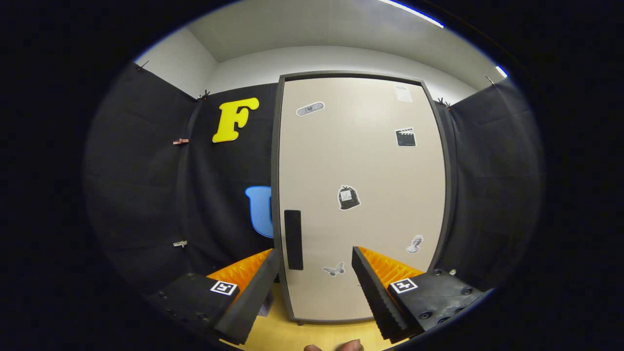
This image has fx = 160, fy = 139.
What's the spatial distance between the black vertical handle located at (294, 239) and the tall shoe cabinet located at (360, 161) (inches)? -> 9.0
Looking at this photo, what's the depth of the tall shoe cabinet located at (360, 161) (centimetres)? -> 30.3
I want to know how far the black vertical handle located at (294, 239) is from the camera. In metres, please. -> 0.314
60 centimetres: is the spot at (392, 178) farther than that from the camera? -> No
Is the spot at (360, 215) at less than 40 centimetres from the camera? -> Yes
